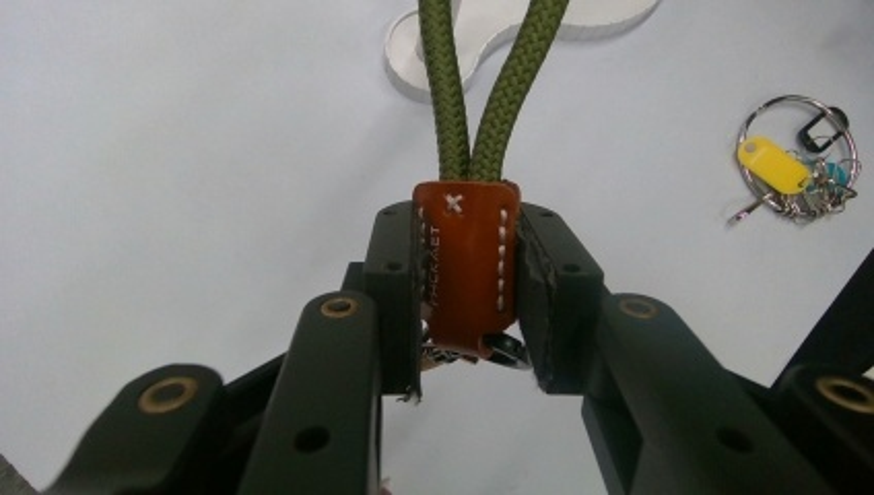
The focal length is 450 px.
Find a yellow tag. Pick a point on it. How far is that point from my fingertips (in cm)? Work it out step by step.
Where the fingertips would meet: pixel (456, 228), depth ≈ 10.8 cm
Yellow tag: pixel (763, 157), depth ≈ 29.4 cm
Forward = object depth - fingertip depth = 29.4 - 10.8 = 18.6 cm
Right of the fingertips ≈ 21.2 cm
Down from the fingertips ≈ -5.5 cm
Distance = sqrt(forward^2 + right^2 + down^2) = sqrt(18.6^2 + 21.2^2 + (-5.5)^2) = 28.7 cm
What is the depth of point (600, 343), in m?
0.075
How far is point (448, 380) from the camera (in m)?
0.255
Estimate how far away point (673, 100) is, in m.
0.305
